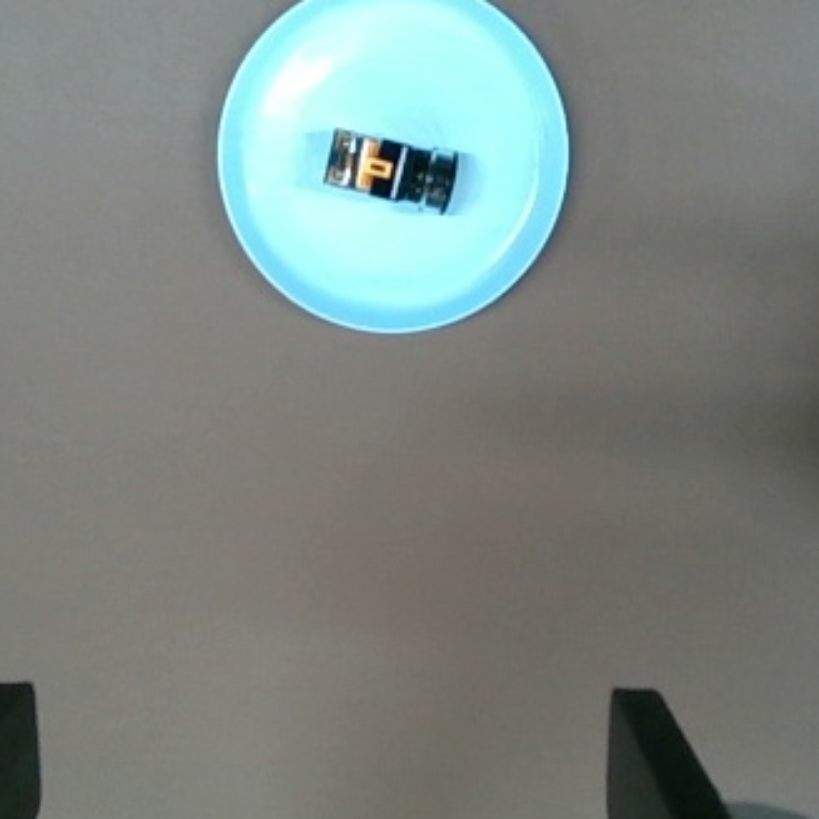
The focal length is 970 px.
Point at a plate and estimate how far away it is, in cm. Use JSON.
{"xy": [301, 251], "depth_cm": 54.1}
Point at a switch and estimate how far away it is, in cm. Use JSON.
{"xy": [391, 171], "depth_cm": 49.7}
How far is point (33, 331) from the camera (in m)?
0.562
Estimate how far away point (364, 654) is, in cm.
60.6
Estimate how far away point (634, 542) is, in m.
0.580
